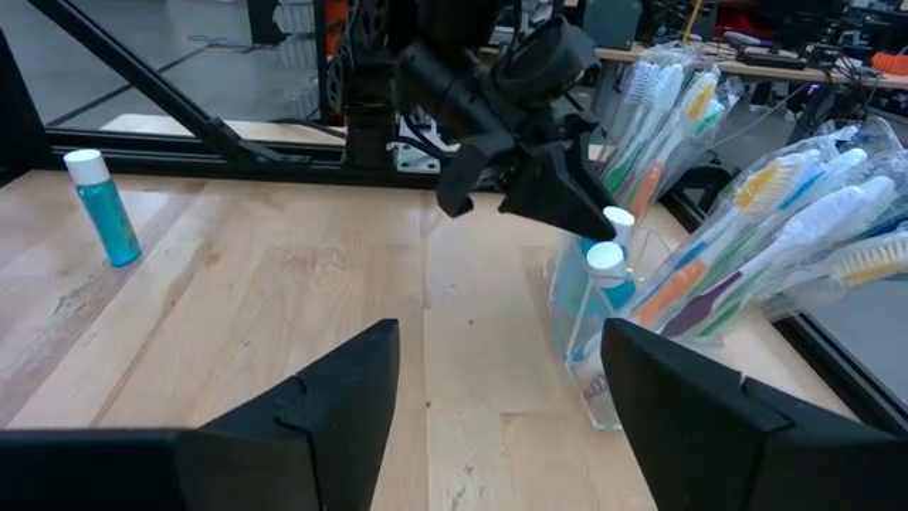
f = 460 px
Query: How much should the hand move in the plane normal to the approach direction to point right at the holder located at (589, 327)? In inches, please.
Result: right 3.0 in / down 3.6 in
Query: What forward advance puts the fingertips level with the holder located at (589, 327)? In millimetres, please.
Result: 168 mm
